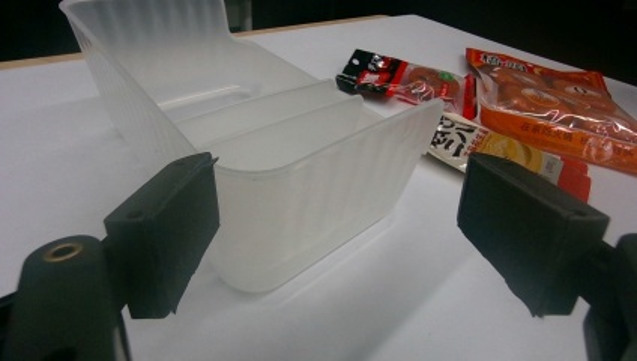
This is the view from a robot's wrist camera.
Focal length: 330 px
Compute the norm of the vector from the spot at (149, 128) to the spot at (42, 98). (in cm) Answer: 22.5 cm.
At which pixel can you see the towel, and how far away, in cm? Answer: Not in frame.
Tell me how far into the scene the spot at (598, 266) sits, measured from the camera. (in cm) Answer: 6.6 cm.
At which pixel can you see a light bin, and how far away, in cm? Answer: (301, 164), 10.9 cm
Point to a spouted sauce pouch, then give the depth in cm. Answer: Not in the image.
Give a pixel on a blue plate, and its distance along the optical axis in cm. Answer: Not in the image.
